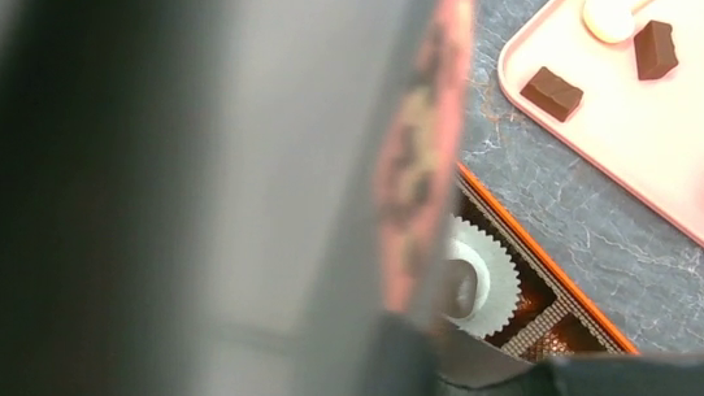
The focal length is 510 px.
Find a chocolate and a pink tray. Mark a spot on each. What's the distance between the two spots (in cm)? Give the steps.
Chocolate: pixel (548, 91), depth ≈ 34.1 cm
Pink tray: pixel (652, 134), depth ≈ 33.7 cm
Offset across the image ≈ 7.5 cm
Depth offset = 34.1 - 33.7 = 0.4 cm
Straight-line distance = sqrt(offset across the image^2 + depth offset^2) = sqrt(7.5^2 + 0.4^2) = 7.5 cm
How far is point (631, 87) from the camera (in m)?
0.349
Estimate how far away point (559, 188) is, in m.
0.331
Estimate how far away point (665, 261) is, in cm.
31.2
